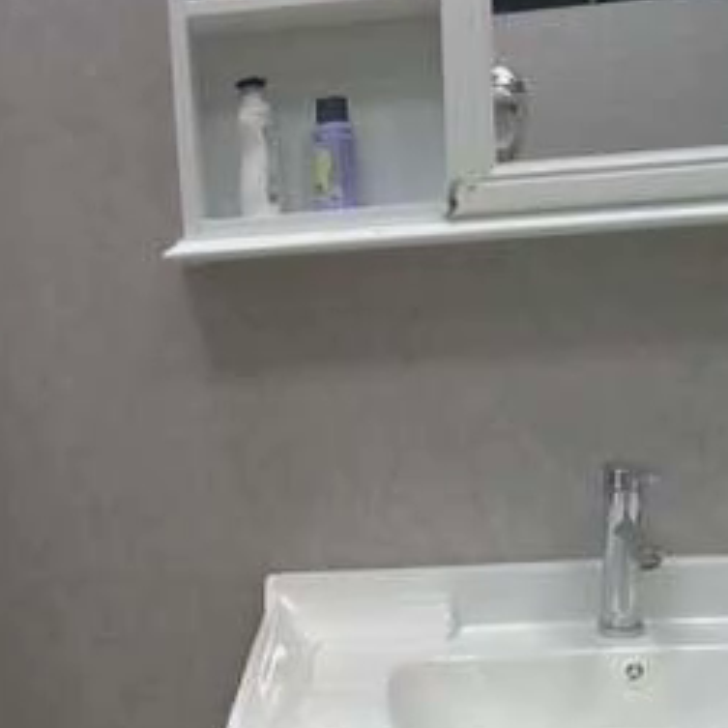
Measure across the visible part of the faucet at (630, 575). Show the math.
Physical size ≈ 18.5 cm
Edge pixels: (628, 637), (635, 466)
Size in the image = √((635 - 628)² + (637 - 466)²) = 171 px
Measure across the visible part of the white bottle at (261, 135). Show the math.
Physical size ≈ 13.9 cm
Edge pixels: (261, 79), (261, 216)
Size in the image = 216 - 79 = 137 px
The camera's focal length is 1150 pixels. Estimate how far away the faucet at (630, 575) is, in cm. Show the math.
Distance from the camera = focal length × physical size / size in the image = 1150 × 18.5 / 171 = 124.4 cm
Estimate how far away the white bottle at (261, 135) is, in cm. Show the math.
Distance from the camera = focal length × physical size / size in the image = 1150 × 13.9 / 137 = 116.7 cm
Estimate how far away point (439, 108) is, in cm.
119.0
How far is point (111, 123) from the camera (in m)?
1.225
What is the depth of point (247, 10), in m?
1.140
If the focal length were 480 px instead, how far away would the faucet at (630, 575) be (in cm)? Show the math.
Distance from the camera = focal length × physical size / size in the image = 480 × 18.5 / 171 = 51.9 cm
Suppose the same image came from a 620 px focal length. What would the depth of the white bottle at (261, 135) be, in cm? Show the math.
Distance from the camera = focal length × physical size / size in the image = 620 × 13.9 / 137 = 62.9 cm
